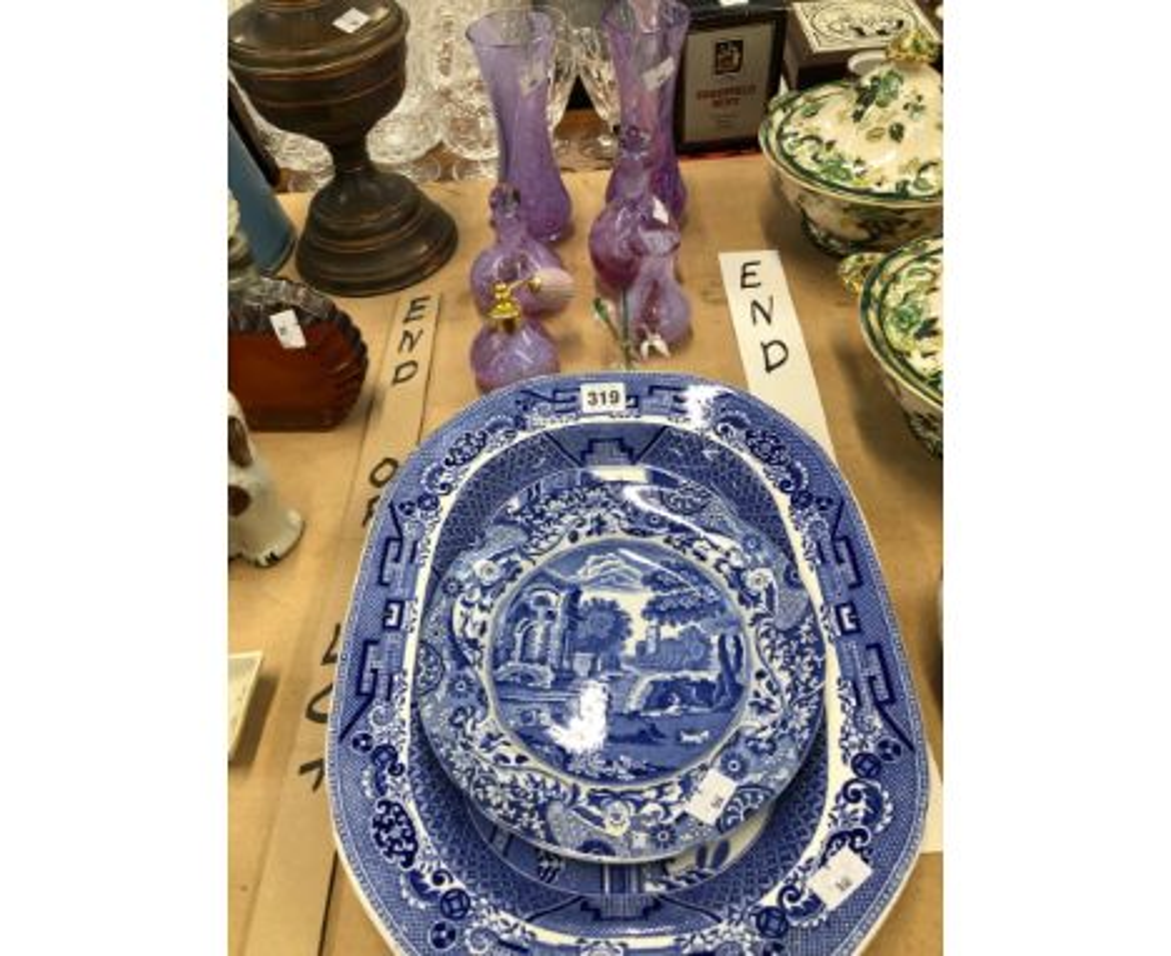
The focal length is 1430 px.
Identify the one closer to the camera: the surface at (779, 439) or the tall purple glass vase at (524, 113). The surface at (779, 439)
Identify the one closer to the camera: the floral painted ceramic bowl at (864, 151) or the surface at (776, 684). The surface at (776, 684)
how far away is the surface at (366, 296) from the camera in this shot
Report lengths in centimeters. About 127.2 centimeters
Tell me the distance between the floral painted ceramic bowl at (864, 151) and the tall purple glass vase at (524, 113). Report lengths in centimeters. About 28.3 centimeters
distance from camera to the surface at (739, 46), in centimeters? About 130.5 centimeters
